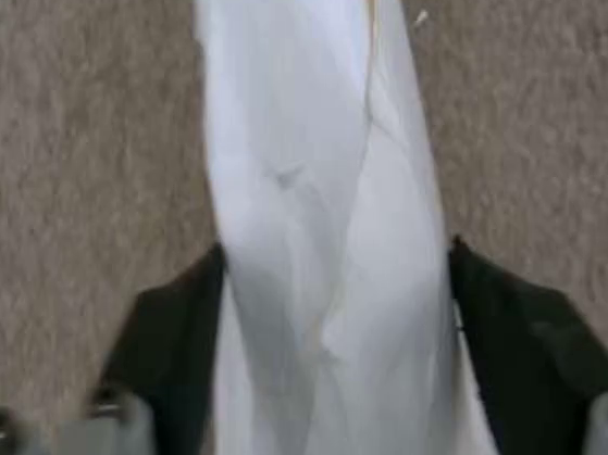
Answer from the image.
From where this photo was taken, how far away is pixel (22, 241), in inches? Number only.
7.4
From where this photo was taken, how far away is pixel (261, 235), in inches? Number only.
4.6
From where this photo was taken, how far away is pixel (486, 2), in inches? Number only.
6.1
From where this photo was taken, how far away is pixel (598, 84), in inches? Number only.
5.8
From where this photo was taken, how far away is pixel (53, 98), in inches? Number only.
7.5
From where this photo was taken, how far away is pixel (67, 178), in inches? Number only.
7.3
